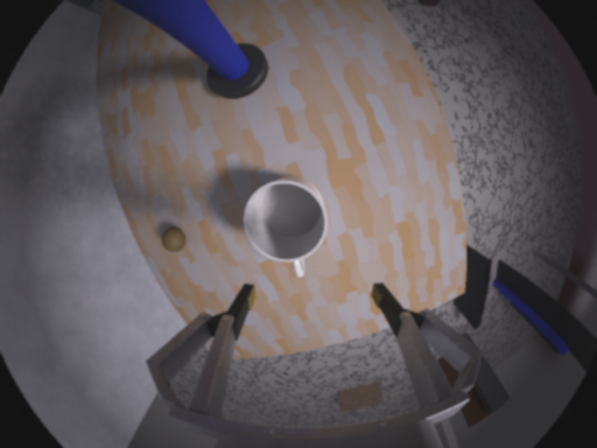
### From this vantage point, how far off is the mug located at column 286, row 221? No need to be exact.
0.28 m from the camera.

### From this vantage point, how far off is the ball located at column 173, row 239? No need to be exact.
0.27 m from the camera.

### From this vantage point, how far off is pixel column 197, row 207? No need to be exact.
0.29 m from the camera.

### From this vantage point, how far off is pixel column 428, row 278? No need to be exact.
0.30 m from the camera.

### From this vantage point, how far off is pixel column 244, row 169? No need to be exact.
0.27 m from the camera.

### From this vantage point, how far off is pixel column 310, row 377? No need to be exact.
1.74 m from the camera.

